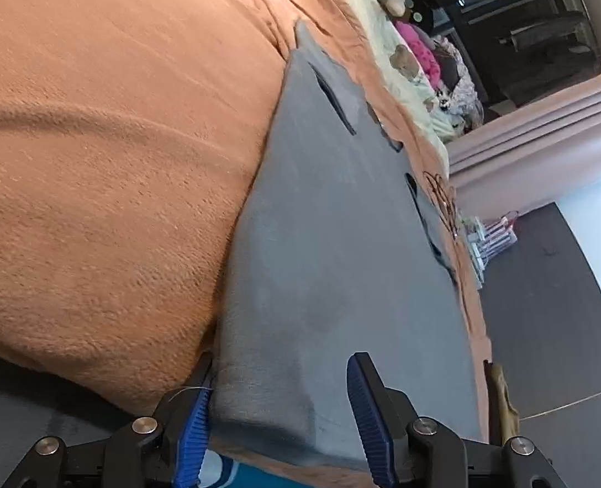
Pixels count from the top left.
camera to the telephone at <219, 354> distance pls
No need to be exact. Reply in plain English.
I can't see the telephone here.

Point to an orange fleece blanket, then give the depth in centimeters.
<58, 137>, 9 centimetres

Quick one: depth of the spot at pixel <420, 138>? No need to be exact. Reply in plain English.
In this image, the depth of the spot at pixel <420, 138> is roughly 107 centimetres.

